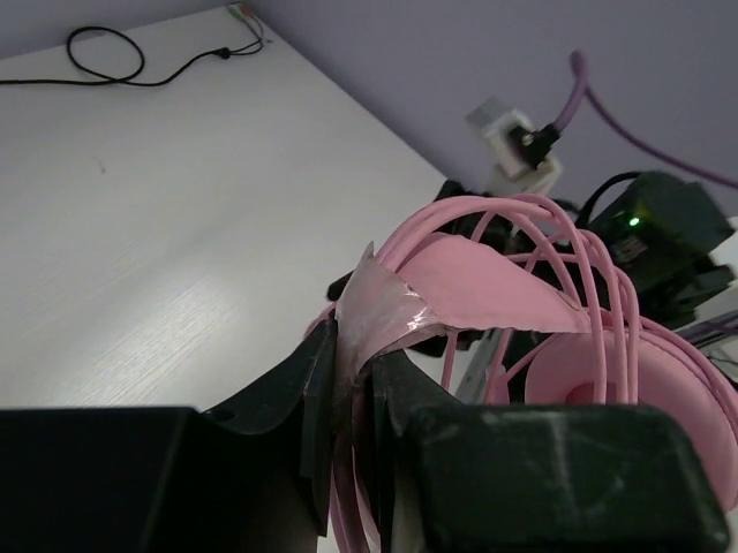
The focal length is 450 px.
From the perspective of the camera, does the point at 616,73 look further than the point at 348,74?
No

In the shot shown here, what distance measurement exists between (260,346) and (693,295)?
1.326 ft

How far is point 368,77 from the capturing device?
807 mm

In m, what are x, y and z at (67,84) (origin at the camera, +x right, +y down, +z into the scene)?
(-0.386, -0.251, 0.564)

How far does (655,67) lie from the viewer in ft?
1.951

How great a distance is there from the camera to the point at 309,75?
2.636 feet

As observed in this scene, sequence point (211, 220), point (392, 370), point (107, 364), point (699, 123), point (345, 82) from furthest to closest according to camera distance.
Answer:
point (345, 82) → point (699, 123) → point (211, 220) → point (107, 364) → point (392, 370)

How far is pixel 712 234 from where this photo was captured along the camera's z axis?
0.254 m

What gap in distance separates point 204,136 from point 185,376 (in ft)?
1.130

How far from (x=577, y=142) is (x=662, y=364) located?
59.8 cm

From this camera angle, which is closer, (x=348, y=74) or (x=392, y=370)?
(x=392, y=370)

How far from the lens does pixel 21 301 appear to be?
1.374ft

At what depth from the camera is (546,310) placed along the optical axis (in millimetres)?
160

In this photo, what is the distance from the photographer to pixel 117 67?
615mm

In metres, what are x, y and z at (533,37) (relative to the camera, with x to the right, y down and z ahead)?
(0.233, -0.356, 0.647)

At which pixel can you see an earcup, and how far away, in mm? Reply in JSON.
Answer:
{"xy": [669, 389], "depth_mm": 194}

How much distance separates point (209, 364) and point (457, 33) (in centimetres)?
60.3

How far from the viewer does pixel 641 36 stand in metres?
0.583

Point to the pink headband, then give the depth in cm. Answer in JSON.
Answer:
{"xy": [484, 288], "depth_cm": 14.8}
